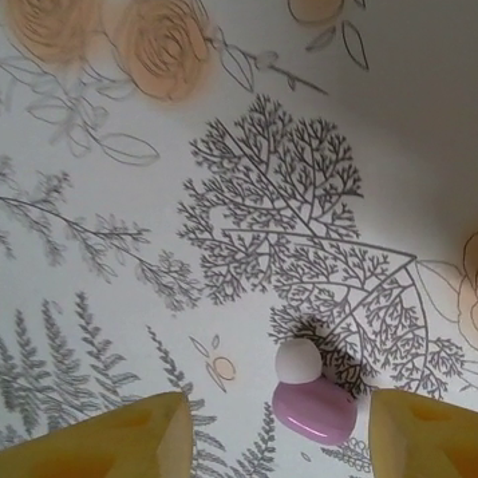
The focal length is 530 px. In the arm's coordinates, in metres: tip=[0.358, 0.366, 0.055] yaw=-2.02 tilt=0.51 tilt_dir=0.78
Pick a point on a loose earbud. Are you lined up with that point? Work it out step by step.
Loose earbud: pixel (313, 407)
Spot straight below the gripper: (354, 321)
Offset right in the image ≈ -0.005 m
Offset up in the image ≈ -0.019 m
Image right, in the arm's axes = (cos(yaw), sin(yaw)) = (cos(-2.02), sin(-2.02)) = (-0.434, -0.901)
Image up, in the arm's axes = (-sin(yaw), cos(yaw)) = (0.901, -0.434)
Move = offset right * image right + offset up * image up = -0.005 * (-0.434, -0.901) + (-0.019) * (0.901, -0.434) = (-0.015, 0.013) m
New position = tip + move = (0.358, 0.366) + (-0.015, 0.013) = (0.343, 0.379) m
Length of the move = sqrt((-0.015)^2 + 0.013^2) = 0.01985 m
Lined up (within 0.02 m)? 0.01985 < 0.02, so yes
